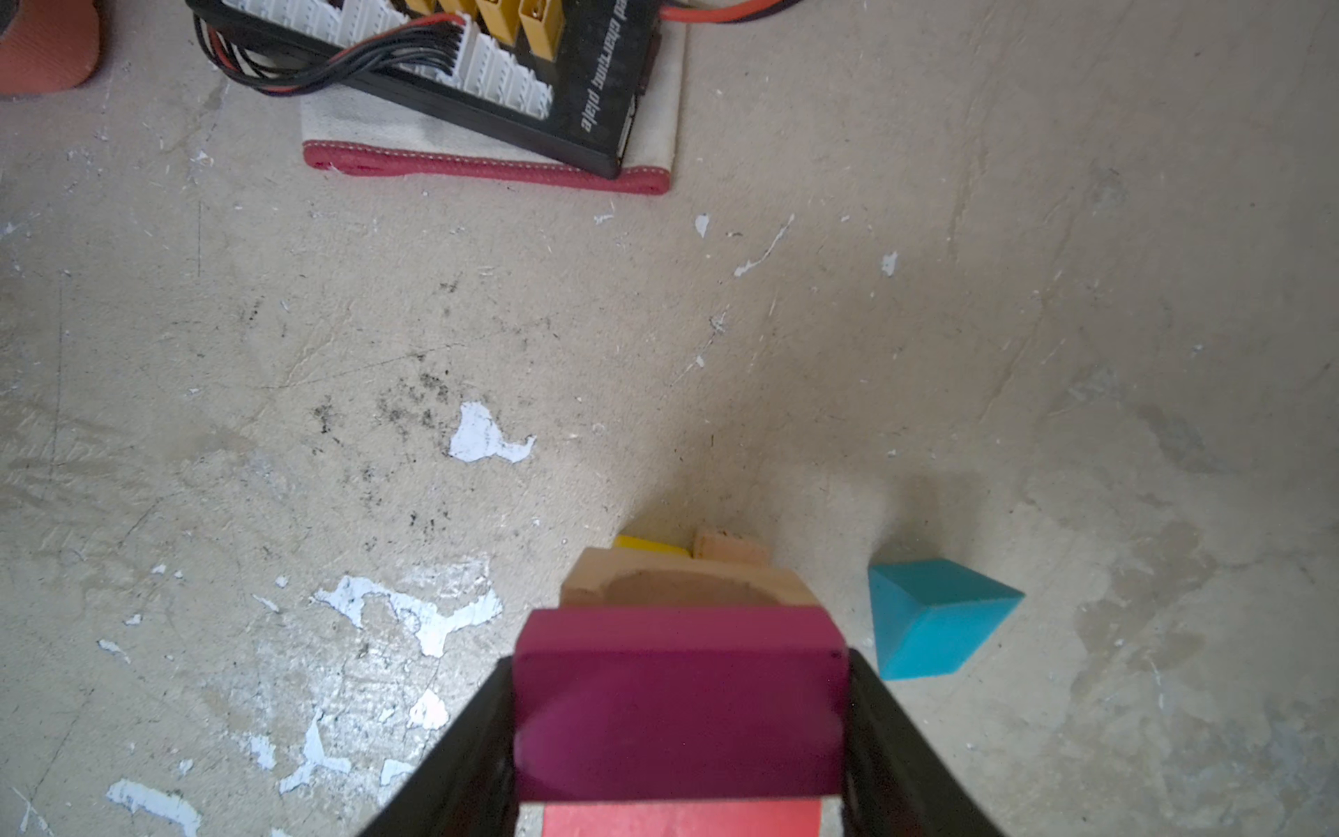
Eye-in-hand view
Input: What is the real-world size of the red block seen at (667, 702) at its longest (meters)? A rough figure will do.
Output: 0.05 m.
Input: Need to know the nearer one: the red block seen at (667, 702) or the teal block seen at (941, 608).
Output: The red block.
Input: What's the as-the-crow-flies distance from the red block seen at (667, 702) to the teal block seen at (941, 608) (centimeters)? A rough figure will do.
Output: 10 cm.
